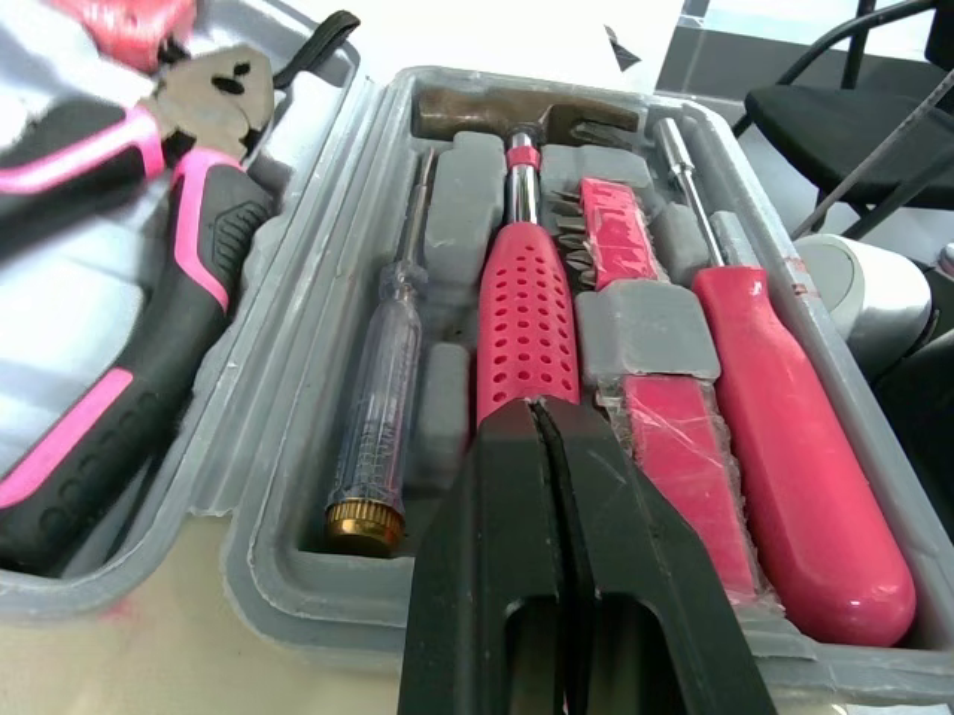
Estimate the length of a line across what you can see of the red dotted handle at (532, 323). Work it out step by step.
Physical size ~ 2.0 cm
Endpoints: (480, 323), (574, 323)
Apparent size = 574 - 480 = 94 px
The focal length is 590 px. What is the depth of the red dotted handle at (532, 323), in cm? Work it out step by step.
Distance = focal length * physical size / apparent size = 590 * 2.0 / 94 = 12.6 cm
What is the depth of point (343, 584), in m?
0.078
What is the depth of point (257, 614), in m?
0.074
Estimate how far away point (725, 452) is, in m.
0.106
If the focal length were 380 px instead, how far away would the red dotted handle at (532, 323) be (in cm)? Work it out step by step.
Distance = focal length * physical size / apparent size = 380 * 2.0 / 94 = 8.1 cm
